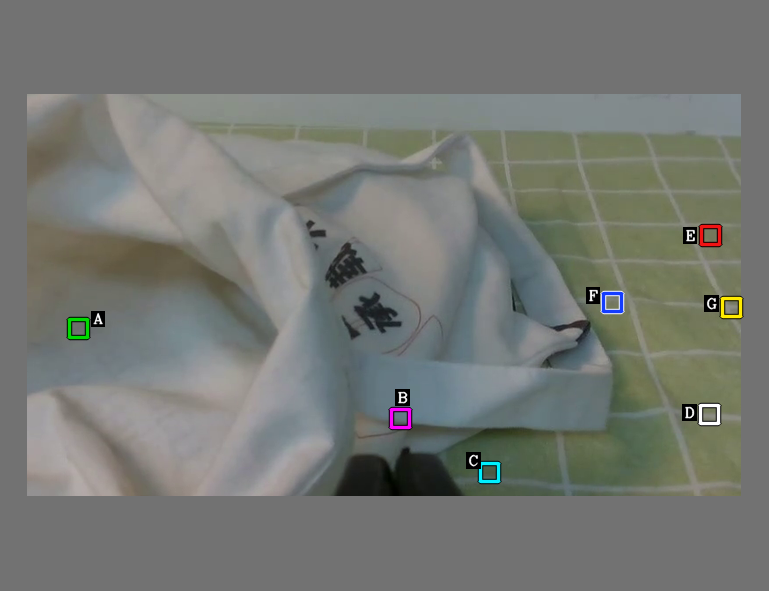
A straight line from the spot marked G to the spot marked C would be 19 cm long.
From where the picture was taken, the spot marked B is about 33 cm away.
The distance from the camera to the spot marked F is 46 cm.
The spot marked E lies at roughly 51 cm from the camera.
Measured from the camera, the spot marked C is 36 cm away.
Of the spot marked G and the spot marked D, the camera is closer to the spot marked D.
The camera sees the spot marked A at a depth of 33 cm.
